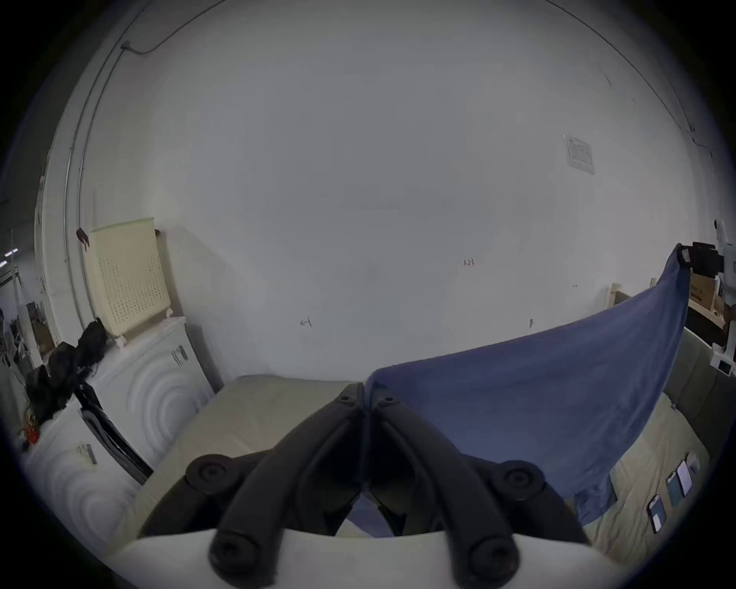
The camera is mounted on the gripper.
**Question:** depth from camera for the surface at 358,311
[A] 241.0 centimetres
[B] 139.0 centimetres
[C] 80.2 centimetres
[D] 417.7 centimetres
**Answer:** [C]

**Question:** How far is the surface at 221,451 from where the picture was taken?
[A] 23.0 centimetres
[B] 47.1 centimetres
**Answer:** [B]

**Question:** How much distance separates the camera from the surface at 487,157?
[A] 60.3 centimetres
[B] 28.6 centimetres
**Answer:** [A]

